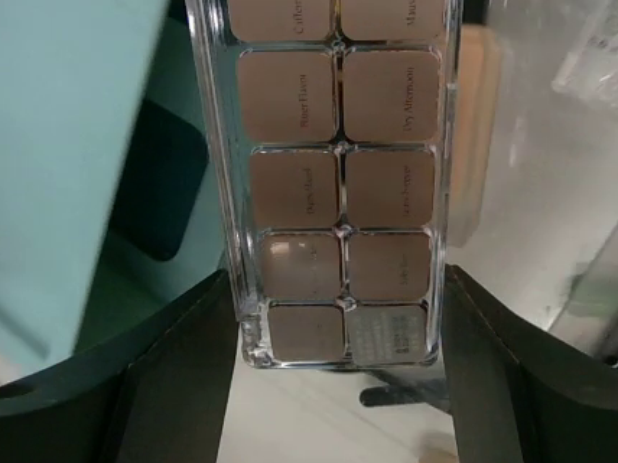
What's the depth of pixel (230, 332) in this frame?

About 13.5 cm

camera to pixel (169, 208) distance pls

About 26.7 cm

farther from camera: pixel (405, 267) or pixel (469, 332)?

Pixel (405, 267)

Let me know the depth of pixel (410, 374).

About 32.2 cm

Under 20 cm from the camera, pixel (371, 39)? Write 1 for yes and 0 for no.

1

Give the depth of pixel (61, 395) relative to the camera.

About 7.2 cm

